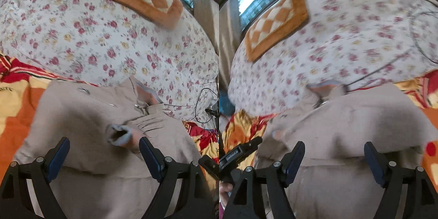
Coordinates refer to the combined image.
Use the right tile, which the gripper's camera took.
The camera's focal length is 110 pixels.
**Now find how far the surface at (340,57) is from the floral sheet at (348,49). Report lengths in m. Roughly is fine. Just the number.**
0.04

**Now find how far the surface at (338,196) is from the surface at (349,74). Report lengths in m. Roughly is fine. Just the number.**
0.32

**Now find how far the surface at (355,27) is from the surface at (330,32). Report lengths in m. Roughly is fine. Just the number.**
0.09

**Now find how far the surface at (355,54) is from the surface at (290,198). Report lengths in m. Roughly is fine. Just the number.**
0.42

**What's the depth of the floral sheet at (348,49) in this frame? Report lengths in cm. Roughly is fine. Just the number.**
30

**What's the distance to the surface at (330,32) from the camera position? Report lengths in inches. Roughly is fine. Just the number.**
12

